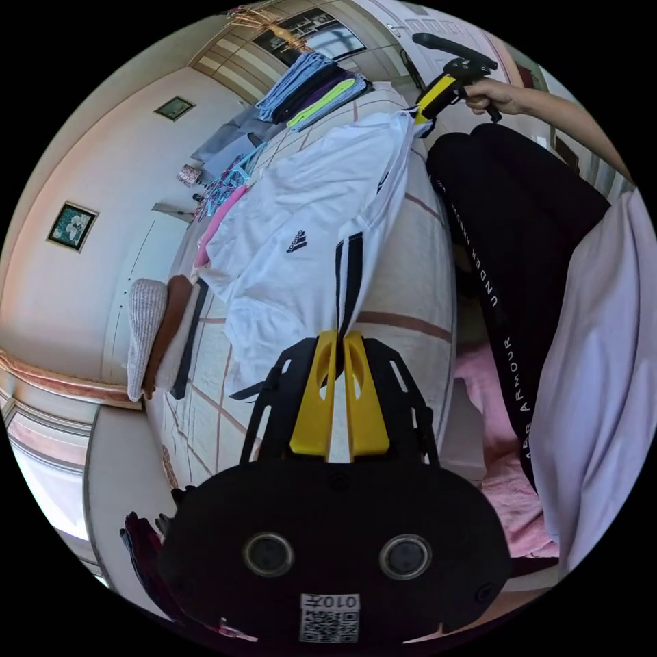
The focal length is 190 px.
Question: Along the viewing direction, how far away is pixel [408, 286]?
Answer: The distance from the camera to pixel [408, 286] is 8.4 inches.

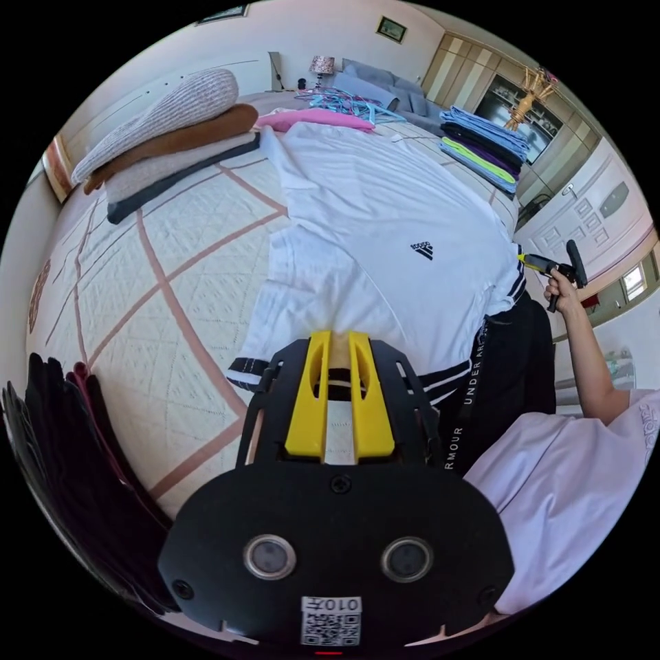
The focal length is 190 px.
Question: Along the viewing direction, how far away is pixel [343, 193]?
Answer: The distance from the camera to pixel [343, 193] is 10.8 inches.

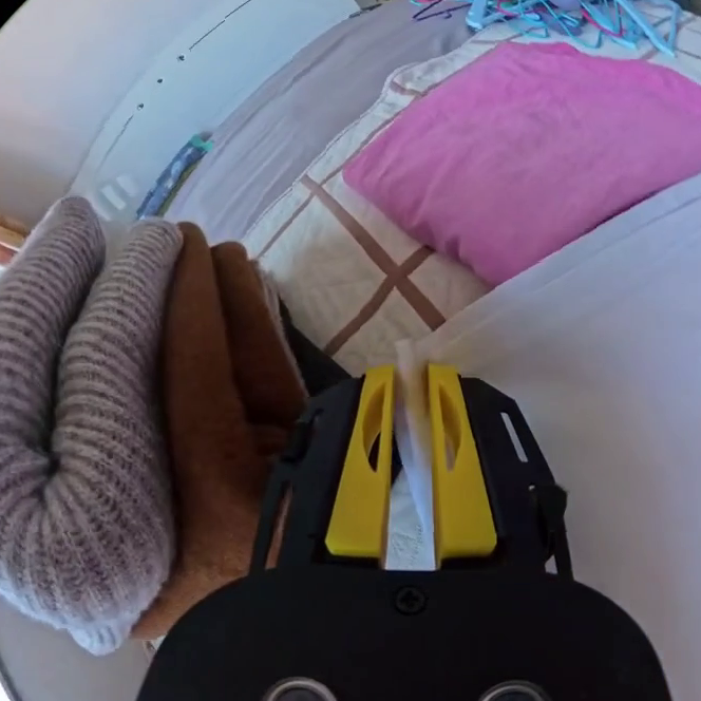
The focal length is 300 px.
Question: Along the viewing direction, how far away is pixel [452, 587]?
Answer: The distance from the camera to pixel [452, 587] is 1.7 inches.

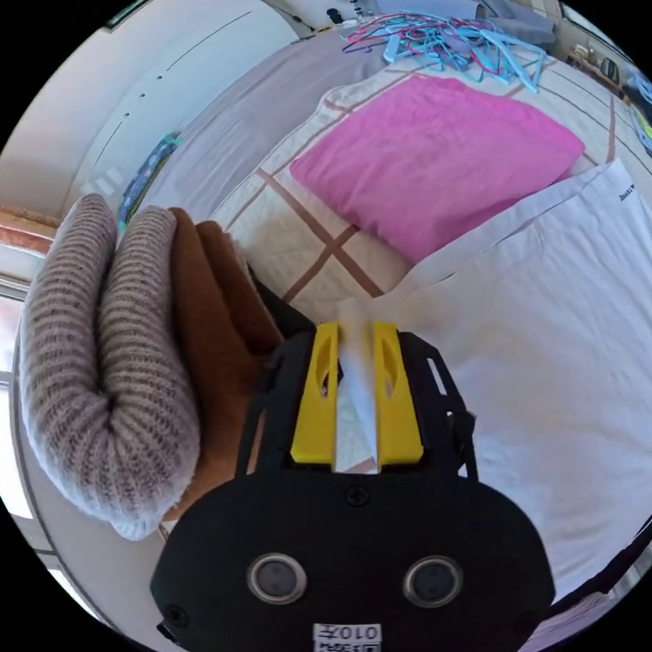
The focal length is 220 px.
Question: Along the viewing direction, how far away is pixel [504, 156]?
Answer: The distance from the camera to pixel [504, 156] is 5.4 inches.

